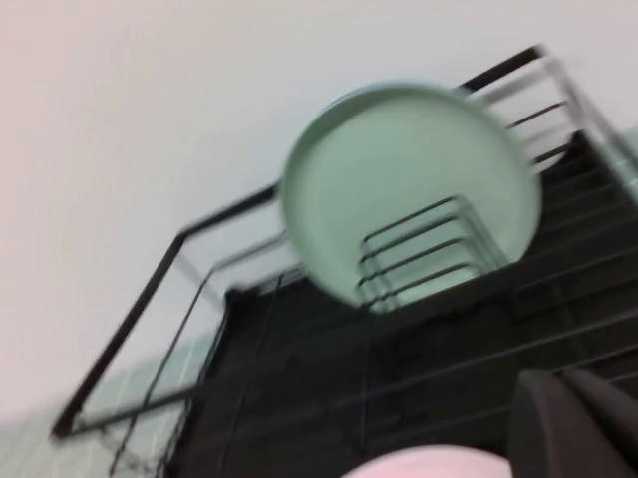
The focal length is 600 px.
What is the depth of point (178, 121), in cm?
64.1
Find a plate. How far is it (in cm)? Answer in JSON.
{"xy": [393, 149], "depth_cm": 48.4}
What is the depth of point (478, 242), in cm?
48.5
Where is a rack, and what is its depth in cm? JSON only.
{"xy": [282, 403], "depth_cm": 52.9}
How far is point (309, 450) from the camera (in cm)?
46.3
